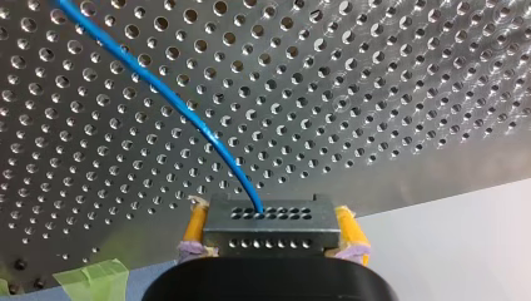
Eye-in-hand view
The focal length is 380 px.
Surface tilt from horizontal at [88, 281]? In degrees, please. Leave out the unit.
6

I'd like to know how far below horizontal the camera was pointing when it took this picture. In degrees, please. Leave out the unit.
55

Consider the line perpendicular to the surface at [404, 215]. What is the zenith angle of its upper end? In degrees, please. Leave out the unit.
0

